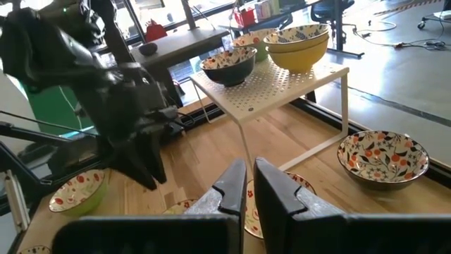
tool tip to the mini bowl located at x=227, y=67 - 35 centimeters.
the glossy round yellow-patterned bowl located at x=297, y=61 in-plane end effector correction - Right: 11 centimeters / up: 2 centimeters.
